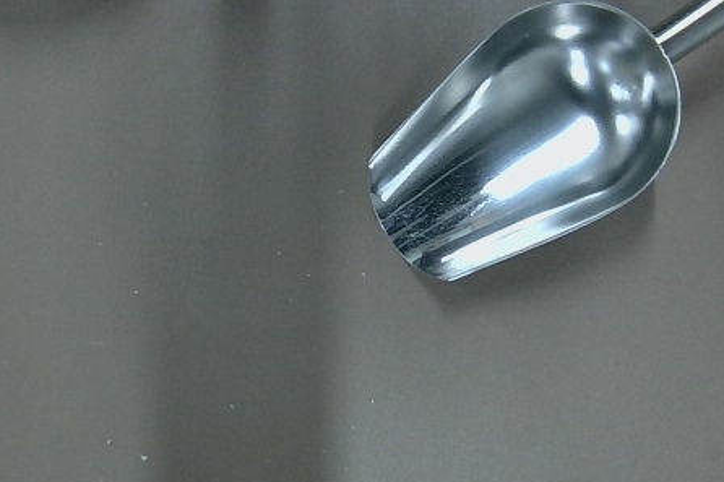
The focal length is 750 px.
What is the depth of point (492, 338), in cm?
36.6
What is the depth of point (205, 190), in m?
0.37
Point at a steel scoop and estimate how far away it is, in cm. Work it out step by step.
Pixel: (531, 145)
Opposite edges: (565, 2), (673, 146)
Size in the image = √((673 − 565)² + (146 − 2)²) = 180 px
Actual size ≈ 7.9 cm
Distance = focal length × actual size / size in the image = 750 × 7.9 / 180 = 32.9 cm
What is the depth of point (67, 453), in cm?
37.4
